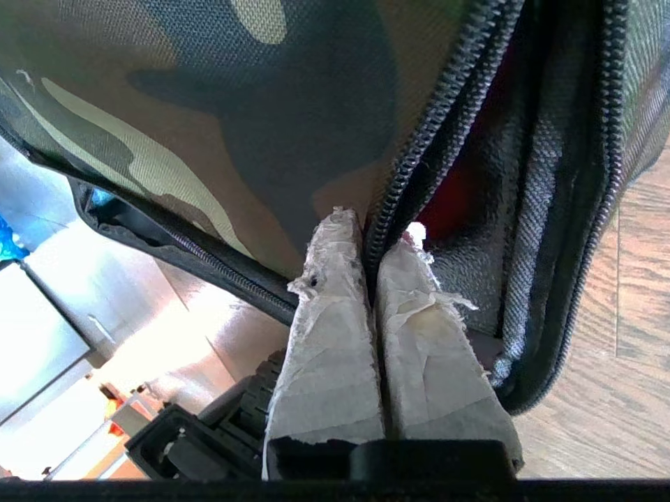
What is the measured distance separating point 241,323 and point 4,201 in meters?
0.98

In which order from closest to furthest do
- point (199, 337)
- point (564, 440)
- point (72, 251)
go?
point (564, 440) < point (199, 337) < point (72, 251)

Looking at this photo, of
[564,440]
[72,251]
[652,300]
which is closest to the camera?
[652,300]

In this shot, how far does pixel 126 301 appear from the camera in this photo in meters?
1.13

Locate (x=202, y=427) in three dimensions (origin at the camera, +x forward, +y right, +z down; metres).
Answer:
(0.562, -0.168, 0.223)

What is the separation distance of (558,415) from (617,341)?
120mm

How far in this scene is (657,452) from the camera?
352 millimetres

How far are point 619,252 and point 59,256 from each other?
1.41 meters

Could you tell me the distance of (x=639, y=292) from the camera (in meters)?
0.28

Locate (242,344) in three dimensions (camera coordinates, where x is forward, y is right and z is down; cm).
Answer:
(79.2, -16.5, 16.6)

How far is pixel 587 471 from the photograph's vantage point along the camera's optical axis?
1.354ft

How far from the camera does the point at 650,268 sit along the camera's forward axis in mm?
266

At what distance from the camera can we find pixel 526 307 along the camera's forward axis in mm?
136

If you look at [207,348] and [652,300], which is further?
[207,348]

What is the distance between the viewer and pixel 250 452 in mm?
519

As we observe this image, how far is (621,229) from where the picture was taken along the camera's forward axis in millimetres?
262

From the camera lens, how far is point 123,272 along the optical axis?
3.213 ft

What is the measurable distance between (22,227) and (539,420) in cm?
148.0

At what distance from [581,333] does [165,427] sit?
0.50 m

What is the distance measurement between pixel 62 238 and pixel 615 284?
4.088 feet

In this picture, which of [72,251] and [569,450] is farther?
[72,251]

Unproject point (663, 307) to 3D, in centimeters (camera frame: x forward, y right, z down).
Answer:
(27.6, 20.1, 3.5)
